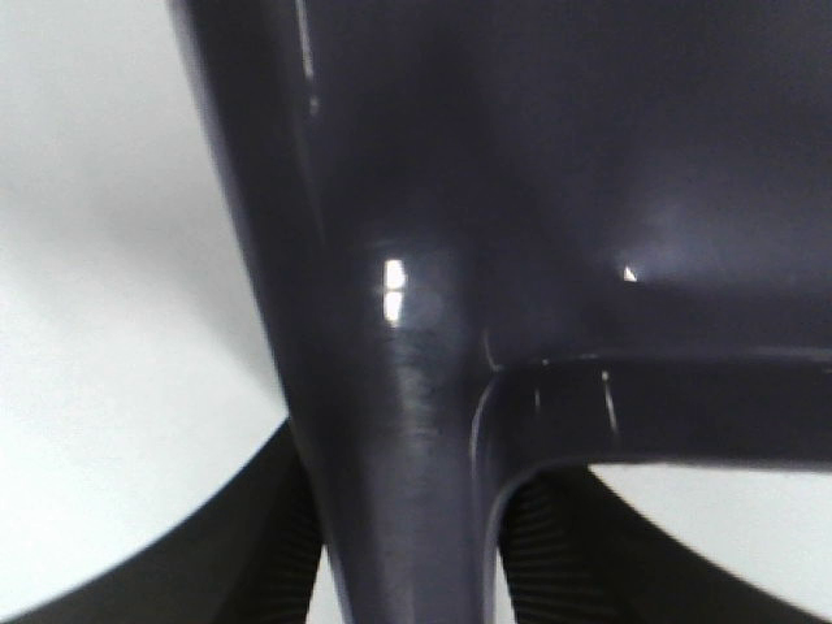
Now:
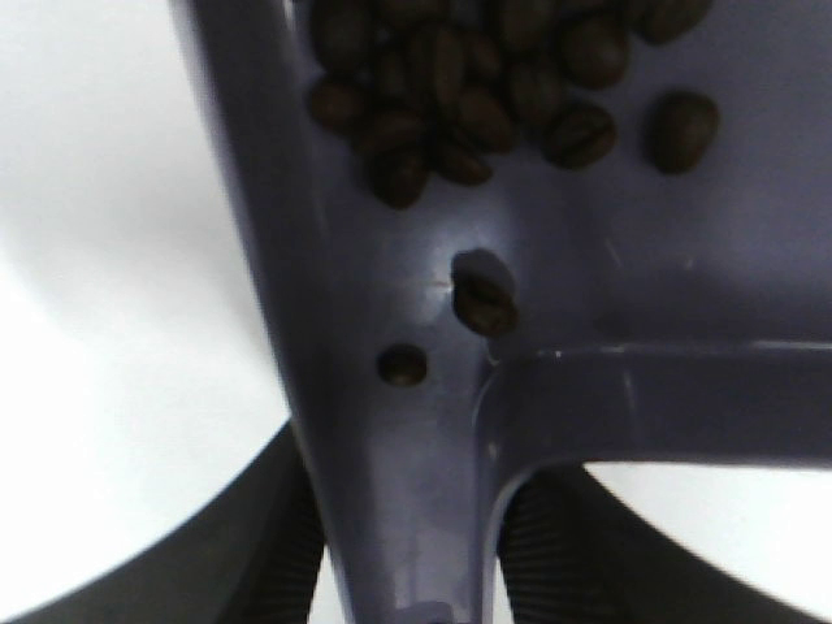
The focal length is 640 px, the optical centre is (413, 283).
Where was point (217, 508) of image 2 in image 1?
on the gripper
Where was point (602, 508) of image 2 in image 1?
on the gripper
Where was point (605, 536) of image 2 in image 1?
on the gripper
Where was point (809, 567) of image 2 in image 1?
out of view
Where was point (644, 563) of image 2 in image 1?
on the gripper
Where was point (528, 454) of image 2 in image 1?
on the gripper
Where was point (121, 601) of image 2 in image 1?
on the gripper
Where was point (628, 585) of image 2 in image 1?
on the gripper
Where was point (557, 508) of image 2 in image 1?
on the gripper
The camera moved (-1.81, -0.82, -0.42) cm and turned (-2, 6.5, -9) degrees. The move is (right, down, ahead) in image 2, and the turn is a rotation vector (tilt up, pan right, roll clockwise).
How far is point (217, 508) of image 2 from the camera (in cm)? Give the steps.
Same point in image 1: it moves with the camera, so can't triangulate
Depth by eye ~ 8.2 cm
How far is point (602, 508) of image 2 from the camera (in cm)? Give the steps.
Same point in image 1: it moves with the camera, so can't triangulate
Depth by eye ~ 8.4 cm
